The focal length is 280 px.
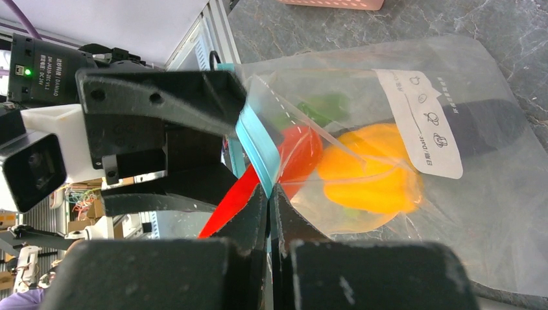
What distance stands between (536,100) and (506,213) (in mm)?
107

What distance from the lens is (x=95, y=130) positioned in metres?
0.18

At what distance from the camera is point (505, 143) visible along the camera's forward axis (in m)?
0.27

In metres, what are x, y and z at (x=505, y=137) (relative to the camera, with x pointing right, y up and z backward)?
(0.223, 0.017, -0.268)

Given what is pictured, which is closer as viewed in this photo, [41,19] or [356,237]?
[356,237]

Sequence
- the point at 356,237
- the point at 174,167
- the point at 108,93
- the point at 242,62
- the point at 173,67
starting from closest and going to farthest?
the point at 108,93
the point at 174,167
the point at 356,237
the point at 242,62
the point at 173,67

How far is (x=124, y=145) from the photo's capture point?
200mm

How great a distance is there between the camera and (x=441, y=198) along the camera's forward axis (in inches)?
11.80

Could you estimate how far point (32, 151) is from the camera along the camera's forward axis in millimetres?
161

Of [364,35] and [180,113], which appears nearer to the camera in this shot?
[180,113]

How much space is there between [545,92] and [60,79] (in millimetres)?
413

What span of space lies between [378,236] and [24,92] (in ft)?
1.24

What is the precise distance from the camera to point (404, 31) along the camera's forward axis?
13.42 inches

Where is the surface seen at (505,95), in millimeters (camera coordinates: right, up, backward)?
(223, 58, -269)

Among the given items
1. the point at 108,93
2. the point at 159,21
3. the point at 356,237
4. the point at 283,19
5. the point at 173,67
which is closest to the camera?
the point at 108,93

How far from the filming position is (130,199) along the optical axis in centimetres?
20.7

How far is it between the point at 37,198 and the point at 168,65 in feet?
2.28

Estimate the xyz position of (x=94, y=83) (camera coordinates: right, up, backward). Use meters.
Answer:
(-0.104, 0.041, -0.160)

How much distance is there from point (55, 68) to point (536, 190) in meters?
0.42

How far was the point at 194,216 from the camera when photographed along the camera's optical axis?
0.63 metres

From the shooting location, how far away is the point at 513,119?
0.27 meters

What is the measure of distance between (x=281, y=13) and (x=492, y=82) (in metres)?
0.34

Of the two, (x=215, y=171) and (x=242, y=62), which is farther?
(x=242, y=62)
